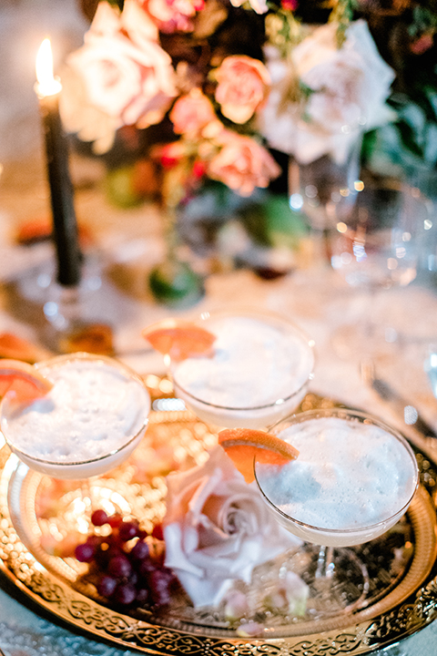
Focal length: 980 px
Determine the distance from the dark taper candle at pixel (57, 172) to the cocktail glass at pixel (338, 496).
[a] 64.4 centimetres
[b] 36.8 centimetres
b
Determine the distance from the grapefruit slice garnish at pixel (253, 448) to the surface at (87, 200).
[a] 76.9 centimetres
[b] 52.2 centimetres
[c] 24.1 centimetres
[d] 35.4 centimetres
b
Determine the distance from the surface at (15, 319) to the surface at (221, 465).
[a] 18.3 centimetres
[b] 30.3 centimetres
b
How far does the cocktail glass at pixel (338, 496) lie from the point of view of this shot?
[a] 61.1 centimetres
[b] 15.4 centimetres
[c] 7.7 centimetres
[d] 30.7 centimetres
a
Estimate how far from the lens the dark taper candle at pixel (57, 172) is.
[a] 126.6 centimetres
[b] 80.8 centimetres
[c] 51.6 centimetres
b
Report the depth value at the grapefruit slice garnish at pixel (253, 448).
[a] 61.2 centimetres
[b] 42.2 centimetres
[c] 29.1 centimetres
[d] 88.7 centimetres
a
